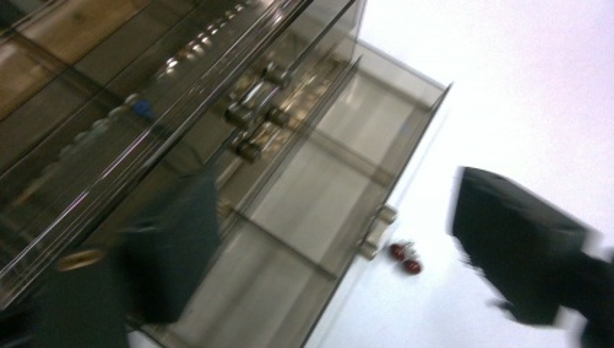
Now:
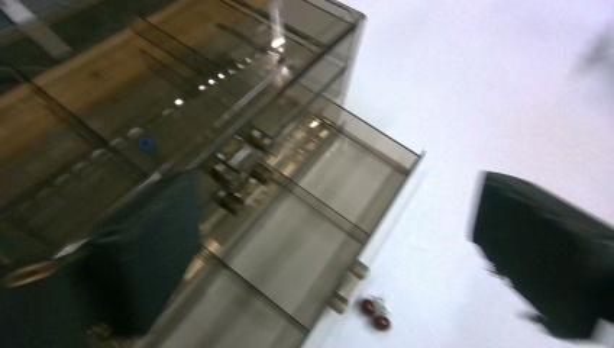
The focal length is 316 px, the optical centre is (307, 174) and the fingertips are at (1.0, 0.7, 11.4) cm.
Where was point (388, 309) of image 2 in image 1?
[418, 253]
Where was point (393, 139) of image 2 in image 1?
[414, 74]
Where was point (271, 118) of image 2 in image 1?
[285, 50]
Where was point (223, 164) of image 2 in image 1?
[237, 104]
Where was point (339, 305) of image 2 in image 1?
[368, 251]
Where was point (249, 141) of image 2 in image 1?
[264, 75]
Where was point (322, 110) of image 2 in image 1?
[333, 46]
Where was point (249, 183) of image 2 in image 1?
[265, 128]
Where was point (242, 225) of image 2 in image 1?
[260, 175]
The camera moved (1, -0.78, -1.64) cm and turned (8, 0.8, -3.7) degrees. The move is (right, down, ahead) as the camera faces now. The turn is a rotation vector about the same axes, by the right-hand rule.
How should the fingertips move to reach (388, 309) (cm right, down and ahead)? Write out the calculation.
In image 1: (418, 253)
Lens distortion: small
Without the rotation = (418, 253) rotated by (-8, -0.8, 3.7) degrees = (411, 309)
Disparity in x = 411 - 388 = 23 px
Pixels from centre = 411 - 307 = 104 px
Depth = (focal length · move right - pixels from centre · move ahead) / disparity = (316 · 1 - 104 · (-1.64)) / 23 = (316 - (-170.56)) / 23 = 486.56 / 23 = 21.2 cm
Right of the camera ≈ 5.5 cm
Down from the camera ≈ 9.2 cm
From the fingertips = (right, down, depth) - fingertips = (5.5, 9.2, 21.2) - (1.0, 0.7, 11.4) = (4.5, 8.5, 9.8) cm
Would the fingertips close on that exact spot? no
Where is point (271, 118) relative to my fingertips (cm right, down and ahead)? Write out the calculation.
In image 1: (285, 50)
Lens distortion: small
Without the rotation = (285, 50) rotated by (-8, -0.8, 3.7) degrees = (288, 97)
Disparity in y = 97 - 118 = -21 px
Pixels from centre = 97 - 174 = -77 px
Depth = (focal length · move down - pixels from centre · move ahead) / disparity = (316 · (-0.78) - (-77) · (-1.64)) / (-21) = (-246.48 - 126.28) / (-21) = -372.76 / (-21) = 17.8 cm
Right of the camera = (x - centre x) · depth / focal length = (271 - 307) · 17.8 / 316 = -2.0 cm
Down from the camera = (y - centre y) · depth / focal length = (118 - 174) · 17.8 / 316 = -3.2 cm
From the fingertips = (right, down, depth) - fingertips = (-2.0, -3.2, 17.8) - (1.0, 0.7, 11.4) = (-3.0, -3.9, 6.4) cm
Would the fingertips close on that exact spot? no
